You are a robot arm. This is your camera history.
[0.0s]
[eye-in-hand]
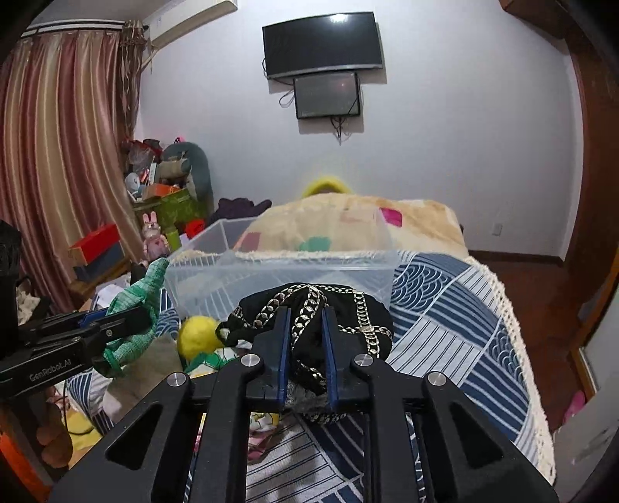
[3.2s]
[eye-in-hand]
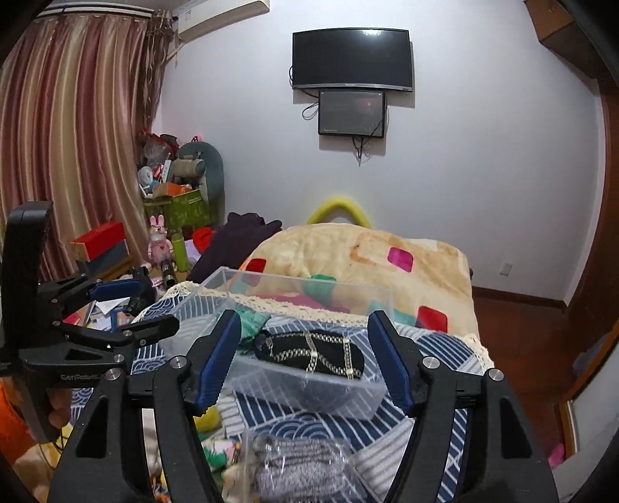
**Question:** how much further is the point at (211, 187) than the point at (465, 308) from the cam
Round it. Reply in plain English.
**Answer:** 105 cm.

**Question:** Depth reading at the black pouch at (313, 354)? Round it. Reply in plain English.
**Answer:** Maybe 23 cm.

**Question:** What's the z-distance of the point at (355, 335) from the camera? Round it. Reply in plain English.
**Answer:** It's about 32 cm away.

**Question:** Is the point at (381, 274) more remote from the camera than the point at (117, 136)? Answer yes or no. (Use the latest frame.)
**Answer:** No.

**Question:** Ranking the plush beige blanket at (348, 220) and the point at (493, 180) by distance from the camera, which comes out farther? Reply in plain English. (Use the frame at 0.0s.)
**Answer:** The point at (493, 180) is further.

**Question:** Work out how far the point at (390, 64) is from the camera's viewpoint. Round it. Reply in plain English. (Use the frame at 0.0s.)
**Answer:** The camera is 103 cm from the point at (390, 64).

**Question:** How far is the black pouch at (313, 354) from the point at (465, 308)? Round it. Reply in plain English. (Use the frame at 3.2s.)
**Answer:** They're about 55 cm apart.

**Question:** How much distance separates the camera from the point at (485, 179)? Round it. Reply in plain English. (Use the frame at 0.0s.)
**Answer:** It's 119 cm away.

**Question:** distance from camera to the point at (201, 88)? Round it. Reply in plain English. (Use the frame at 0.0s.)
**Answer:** It's roughly 137 cm from the lens.

